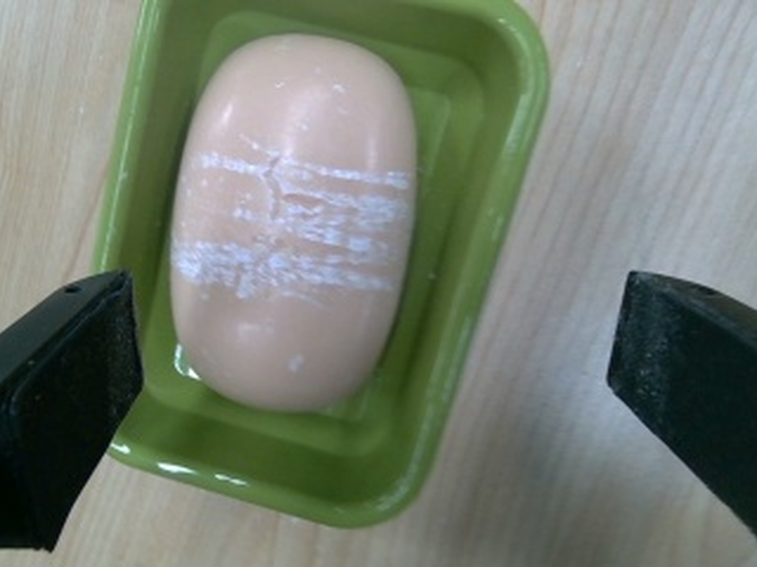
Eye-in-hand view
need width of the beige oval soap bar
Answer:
about 5.5 centimetres
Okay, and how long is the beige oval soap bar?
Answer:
about 8.8 centimetres
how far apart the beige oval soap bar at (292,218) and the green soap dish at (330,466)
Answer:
about 7.2 centimetres
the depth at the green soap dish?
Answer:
about 14.4 centimetres
